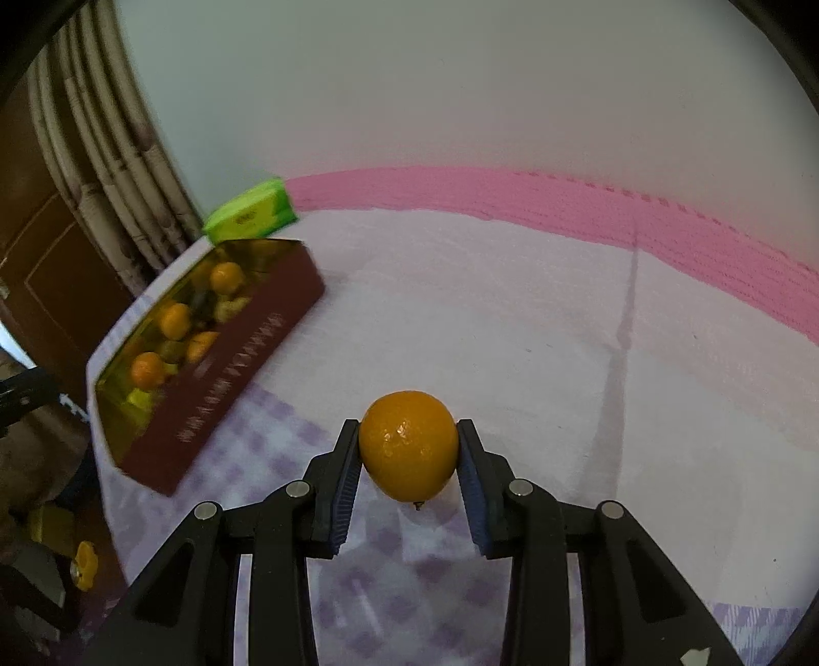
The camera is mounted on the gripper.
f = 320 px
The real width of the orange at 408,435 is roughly 3.4 centimeters.
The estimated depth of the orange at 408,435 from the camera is 9.8 centimeters.
